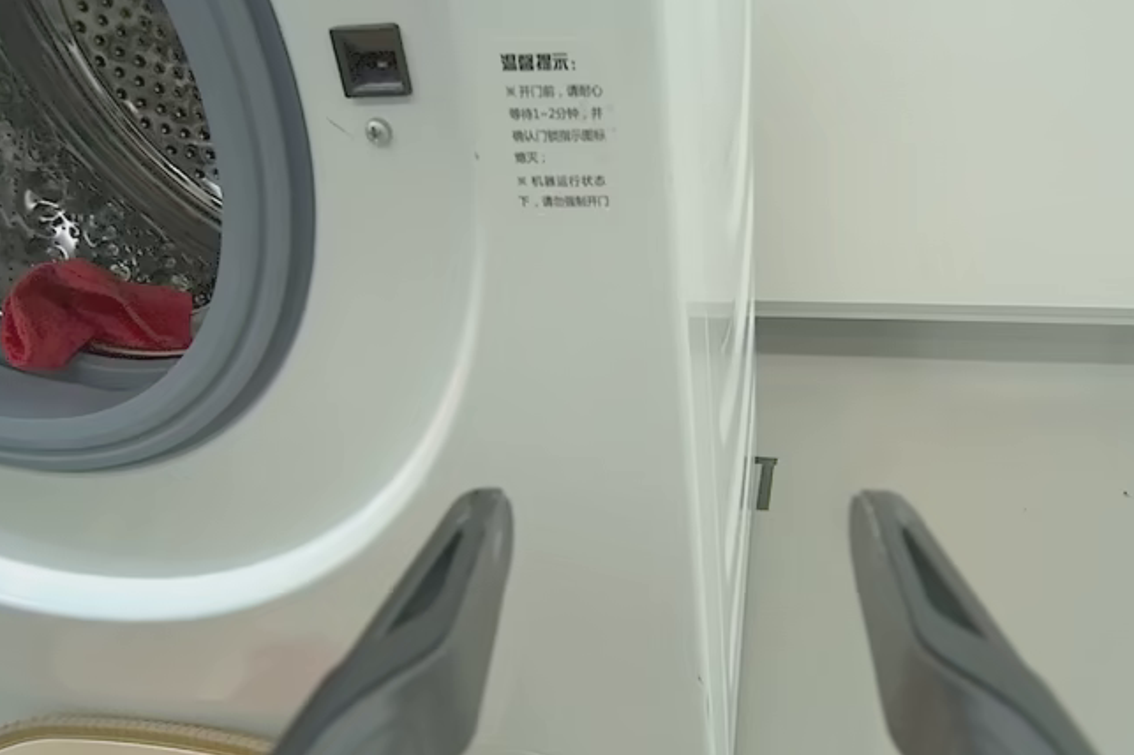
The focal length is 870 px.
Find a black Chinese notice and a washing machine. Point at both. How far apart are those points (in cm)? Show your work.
Black Chinese notice: at (549, 96), depth ≈ 24.8 cm
Washing machine: at (298, 55), depth ≈ 26.6 cm
Offset across the image ≈ 8.2 cm
Depth offset = 26.6 - 24.8 = 1.8 cm
Total distance = √(offset across the image² + depth offset²) = √(8.2² + 1.8²) = 8.4 cm
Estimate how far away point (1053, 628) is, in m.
0.65
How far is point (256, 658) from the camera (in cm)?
41.8
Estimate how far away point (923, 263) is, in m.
0.87
